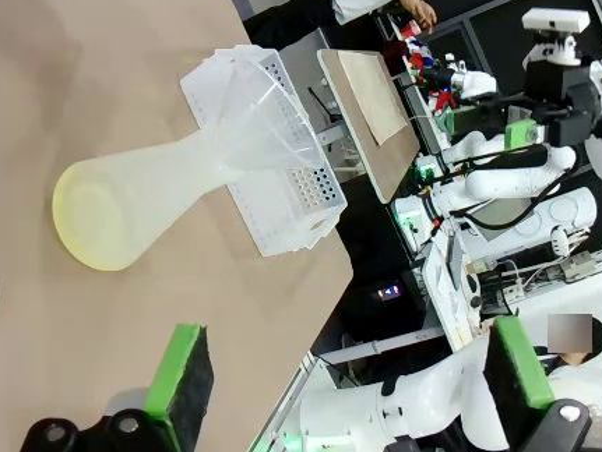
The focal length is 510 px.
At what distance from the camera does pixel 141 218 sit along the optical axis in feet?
1.578

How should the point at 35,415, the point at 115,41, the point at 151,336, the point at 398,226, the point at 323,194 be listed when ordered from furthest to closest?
the point at 398,226
the point at 323,194
the point at 115,41
the point at 151,336
the point at 35,415

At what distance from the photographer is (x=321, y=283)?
2.694ft

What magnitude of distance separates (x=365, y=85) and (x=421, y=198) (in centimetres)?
54.5

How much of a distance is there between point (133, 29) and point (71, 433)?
0.595 metres

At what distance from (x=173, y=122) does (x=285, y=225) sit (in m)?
0.196

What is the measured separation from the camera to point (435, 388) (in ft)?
2.538

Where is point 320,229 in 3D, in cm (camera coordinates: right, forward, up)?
(2.7, 70.8, -0.5)

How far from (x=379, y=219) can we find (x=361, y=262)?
290 millimetres

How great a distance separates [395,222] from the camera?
1839 mm

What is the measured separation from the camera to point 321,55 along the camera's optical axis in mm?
1706

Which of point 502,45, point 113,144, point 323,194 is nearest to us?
point 113,144

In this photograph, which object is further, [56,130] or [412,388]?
[412,388]

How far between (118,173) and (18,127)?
117mm

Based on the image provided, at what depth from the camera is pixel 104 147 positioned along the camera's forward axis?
1.605ft

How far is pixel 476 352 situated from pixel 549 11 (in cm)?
54.7

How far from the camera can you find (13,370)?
32.1cm

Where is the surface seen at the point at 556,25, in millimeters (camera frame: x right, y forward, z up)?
(269, 459, 212)

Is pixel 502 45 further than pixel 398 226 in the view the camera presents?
Yes

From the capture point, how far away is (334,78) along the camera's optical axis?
171.0cm

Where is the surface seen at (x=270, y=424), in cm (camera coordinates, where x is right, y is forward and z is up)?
(-5.5, 78.2, -32.4)

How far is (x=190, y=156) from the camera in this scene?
1.189ft

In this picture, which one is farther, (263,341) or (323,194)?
(323,194)
